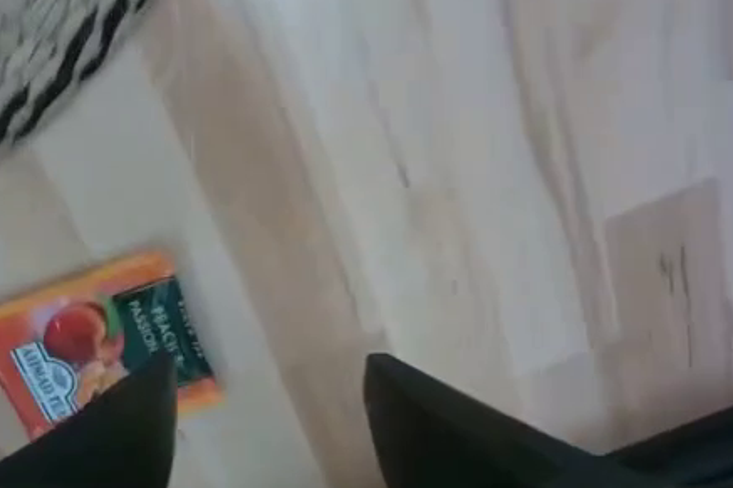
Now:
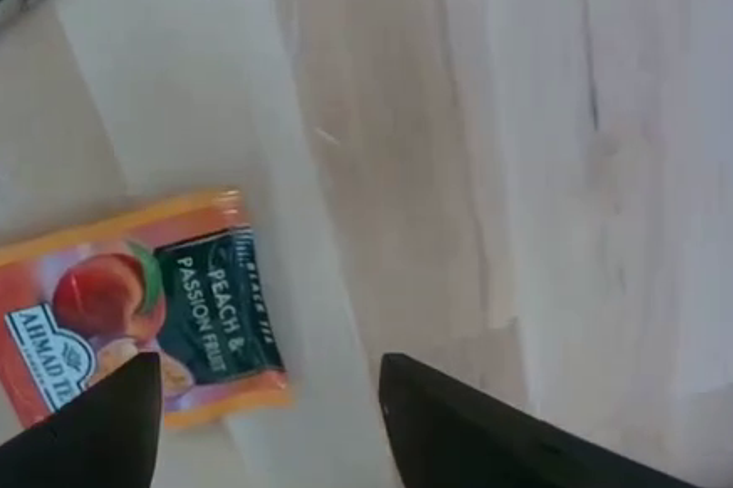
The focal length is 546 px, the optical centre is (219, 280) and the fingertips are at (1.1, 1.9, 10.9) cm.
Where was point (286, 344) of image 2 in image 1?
[213, 357]
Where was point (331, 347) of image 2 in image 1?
[248, 358]
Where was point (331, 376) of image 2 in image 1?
[251, 380]
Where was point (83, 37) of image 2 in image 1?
[52, 162]
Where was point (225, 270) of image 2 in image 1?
[163, 307]
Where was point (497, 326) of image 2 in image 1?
[369, 331]
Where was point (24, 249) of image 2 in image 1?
[22, 302]
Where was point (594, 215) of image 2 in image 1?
[423, 246]
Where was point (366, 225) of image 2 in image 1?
[259, 263]
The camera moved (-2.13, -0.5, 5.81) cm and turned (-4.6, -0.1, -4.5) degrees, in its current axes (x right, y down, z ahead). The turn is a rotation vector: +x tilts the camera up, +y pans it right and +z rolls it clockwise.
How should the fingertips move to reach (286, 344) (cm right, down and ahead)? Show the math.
Same point in image 1: (213, 357)
Lens distortion: small
Corrected for the turn = (213, 357) rotated by (4.6, 0.1, 4.5) degrees = (210, 312)
Disparity in x = 210 - 286 = -76 px
Pixels from centre = 210 - 219 = -9 px
Depth = (focal length * move right - pixels from centre * move ahead) / disparity = (546 * (-2.13) - (-9) * 5.81) / (-76) = (-1162.98 - (-52.29)) / (-76) = -1110.69 / (-76) = 14.6 cm
Right of the camera = (x - centre x) * depth / focal length = (286 - 219) * 14.6 / 546 = 1.8 cm
Down from the camera = (y - centre y) * depth / focal length = (344 - 280) * 14.6 / 546 = 1.7 cm
Offset = (right, down, depth) - fingertips = (1.8, 1.7, 14.6) - (1.1, 1.9, 10.9) = (0.7, -0.2, 3.7) cm
Between the fingers? no
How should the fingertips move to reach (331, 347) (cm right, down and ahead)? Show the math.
Same point in image 1: (248, 358)
Lens distortion: small
Corrected for the turn = (248, 358) rotated by (4.6, 0.1, 4.5) degrees = (244, 316)
Disparity in x = 244 - 331 = -87 px
Pixels from centre = 244 - 219 = 25 px
Depth = (focal length * move right - pixels from centre * move ahead) / disparity = (546 * (-2.13) - 25 * 5.81) / (-87) = (-1162.98 - 145.25) / (-87) = -1308.23 / (-87) = 15.0 cm
Right of the camera = (x - centre x) * depth / focal length = (331 - 219) * 15.0 / 546 = 3.1 cm
Down from the camera = (y - centre y) * depth / focal length = (347 - 280) * 15.0 / 546 = 1.8 cm
Offset = (right, down, depth) - fingertips = (3.1, 1.8, 15.0) - (1.1, 1.9, 10.9) = (2.0, -0.1, 4.1) cm
Between the fingers? no
